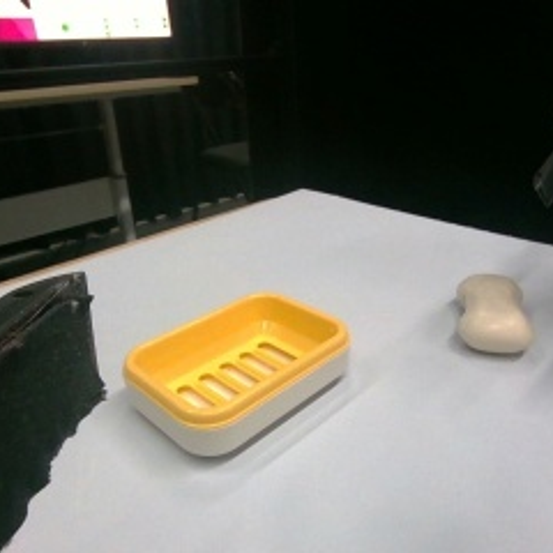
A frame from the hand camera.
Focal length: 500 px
Question: Ignore everything else; how wide is the dish at [236, 372], in millimeters? A rough figure will do.
Answer: 135 mm.

Question: Could you tell me the width of the soap at [494, 314], in millimeters? A rough figure will do.
Answer: 46 mm.

Question: distance camera the soap at [494, 314]
In millimeters, please. A rough figure will do.
Answer: 355 mm.

Question: From where this photo was taken, how far away is the dish at [236, 372], in millimeters? A rough figure will do.
Answer: 338 mm.

